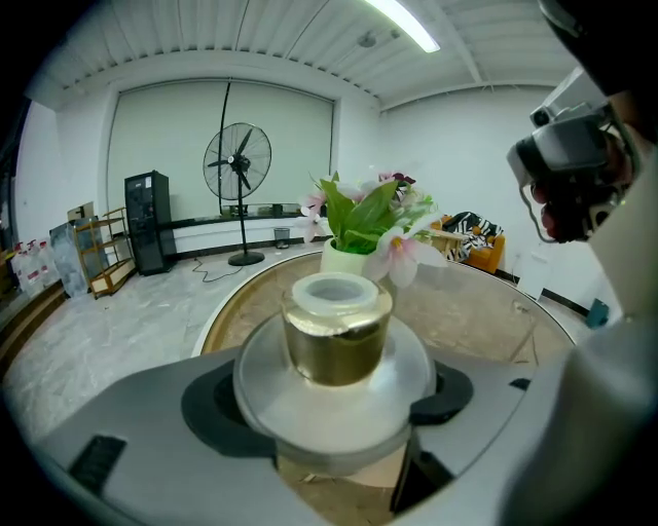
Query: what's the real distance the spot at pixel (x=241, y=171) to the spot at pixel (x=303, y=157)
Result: Roughly 1.32 m
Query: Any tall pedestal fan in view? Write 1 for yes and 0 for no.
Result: 1
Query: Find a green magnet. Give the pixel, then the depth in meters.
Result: I can't spot any green magnet.
